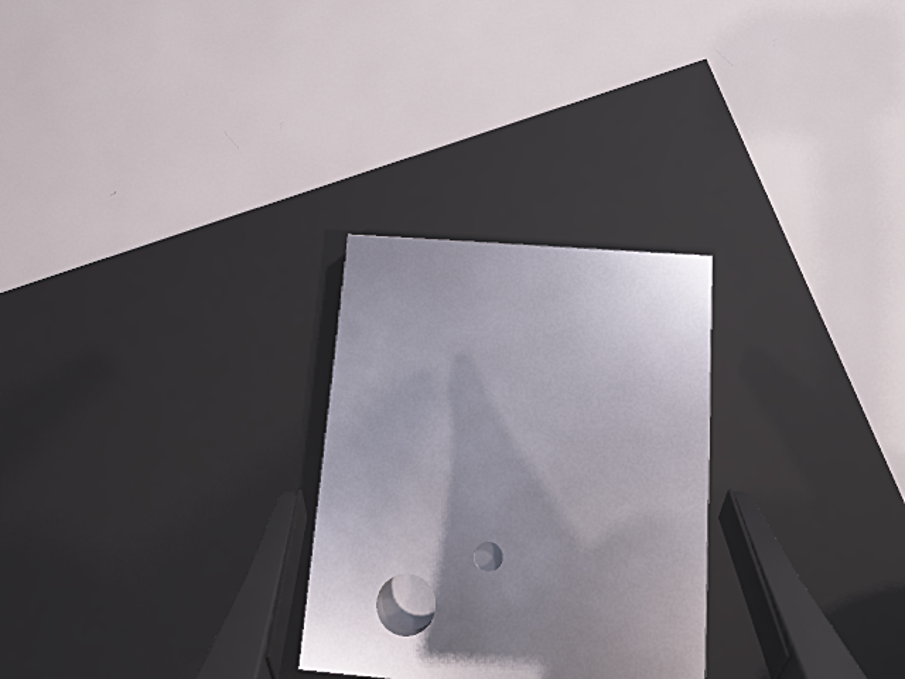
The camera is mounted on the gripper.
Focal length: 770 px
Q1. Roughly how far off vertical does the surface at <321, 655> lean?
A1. approximately 90°

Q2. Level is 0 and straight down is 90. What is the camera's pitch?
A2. approximately 78°

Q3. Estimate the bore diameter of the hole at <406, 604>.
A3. approximately 0.015 m

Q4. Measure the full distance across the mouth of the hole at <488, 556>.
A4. approximately 0.008 m

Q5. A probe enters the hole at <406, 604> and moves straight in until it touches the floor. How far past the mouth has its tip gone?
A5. approximately 0.009 m

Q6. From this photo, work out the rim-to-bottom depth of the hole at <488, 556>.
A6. approximately 0.003 m

